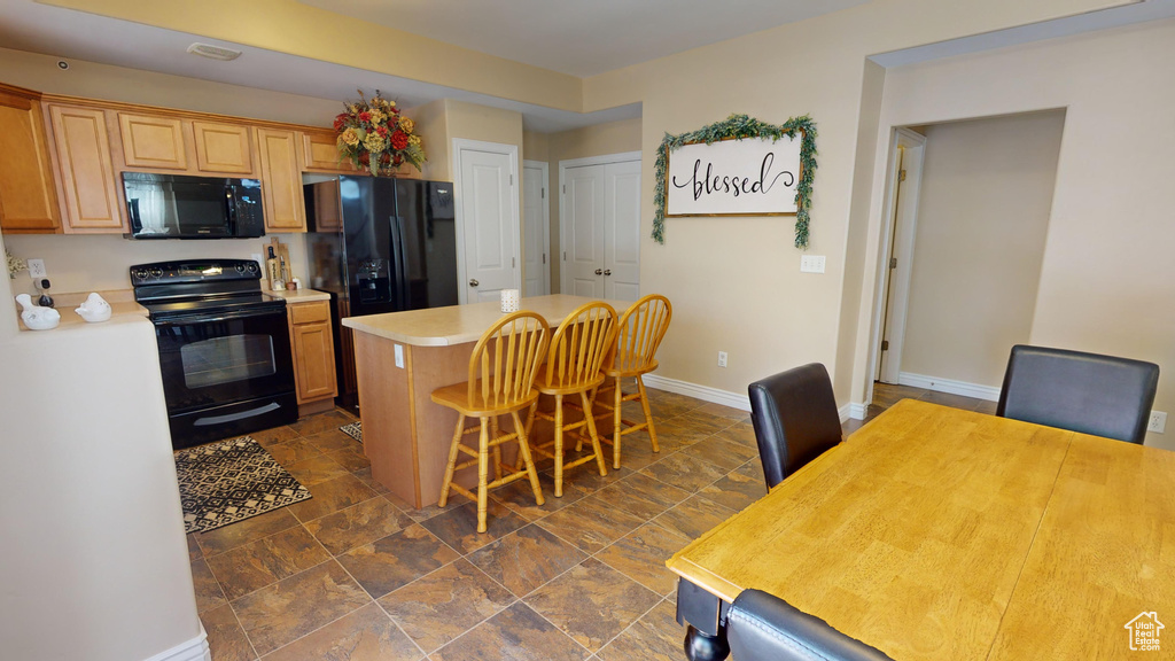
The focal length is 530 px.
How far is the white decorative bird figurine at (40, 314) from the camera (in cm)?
139.8
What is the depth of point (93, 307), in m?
1.487
